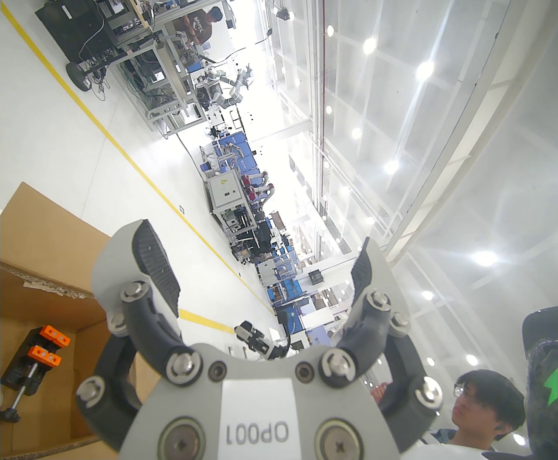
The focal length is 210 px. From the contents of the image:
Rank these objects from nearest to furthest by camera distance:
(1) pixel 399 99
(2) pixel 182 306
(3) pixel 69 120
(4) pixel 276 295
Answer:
1. (3) pixel 69 120
2. (2) pixel 182 306
3. (1) pixel 399 99
4. (4) pixel 276 295

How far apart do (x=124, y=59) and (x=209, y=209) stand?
3134 millimetres

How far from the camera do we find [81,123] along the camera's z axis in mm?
1646

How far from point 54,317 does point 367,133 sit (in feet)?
27.991

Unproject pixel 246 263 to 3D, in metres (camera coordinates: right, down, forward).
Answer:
(-0.550, 1.104, 6.288)

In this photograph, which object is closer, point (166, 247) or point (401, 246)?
point (166, 247)

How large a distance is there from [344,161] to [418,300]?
21.036 feet

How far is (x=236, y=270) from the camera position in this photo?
509.1cm

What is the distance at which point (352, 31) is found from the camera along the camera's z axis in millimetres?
5793

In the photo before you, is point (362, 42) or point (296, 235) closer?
point (362, 42)

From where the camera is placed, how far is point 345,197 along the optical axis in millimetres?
8963

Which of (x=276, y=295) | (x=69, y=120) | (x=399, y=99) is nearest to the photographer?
(x=69, y=120)

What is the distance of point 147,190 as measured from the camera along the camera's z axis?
7.908 feet

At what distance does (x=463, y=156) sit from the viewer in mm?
4890

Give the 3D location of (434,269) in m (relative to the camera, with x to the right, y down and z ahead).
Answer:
(6.260, 1.589, 7.440)

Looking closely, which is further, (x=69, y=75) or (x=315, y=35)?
(x=315, y=35)

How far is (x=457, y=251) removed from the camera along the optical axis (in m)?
6.433

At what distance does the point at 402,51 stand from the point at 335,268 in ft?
24.490

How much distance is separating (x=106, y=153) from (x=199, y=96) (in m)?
2.362

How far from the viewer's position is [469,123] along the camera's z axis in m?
3.951

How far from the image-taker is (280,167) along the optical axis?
29.290 ft

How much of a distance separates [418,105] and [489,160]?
7.243 feet

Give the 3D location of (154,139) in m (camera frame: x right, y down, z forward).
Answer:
(-1.719, -1.352, 3.167)
